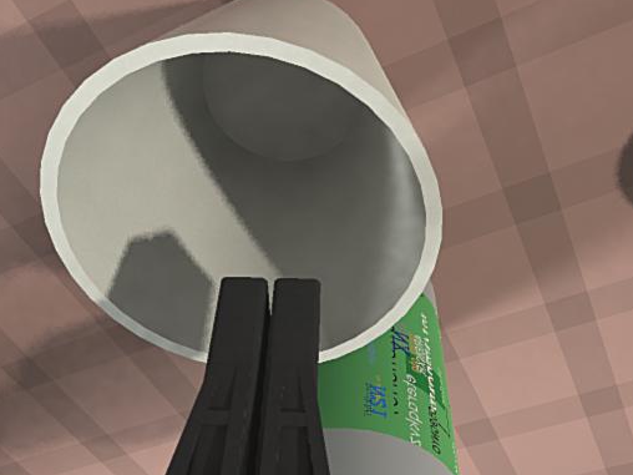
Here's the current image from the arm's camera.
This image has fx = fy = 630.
[request] Which one is deeper in the image, the cup at (243,176) or pixel (352,60)?
[reply] The cup at (243,176)
[request] Which one is deeper in the image, pixel (304,91) or pixel (490,261)?
[reply] Pixel (490,261)
[request] Which one is deeper in the image, pixel (297,253) or pixel (461,277)?
[reply] Pixel (461,277)
[request] Which one is deeper in the image, pixel (305,262) or pixel (96,66)?
[reply] Pixel (96,66)
[request] Kindly provide the distance between pixel (304,91) and the cup at (243,176). I need it in metres.
[reply] Roughly 0.030 m
[request] Say how far pixel (352,60) is from pixel (297,253). I need it in metres.
[reply] Roughly 0.064 m
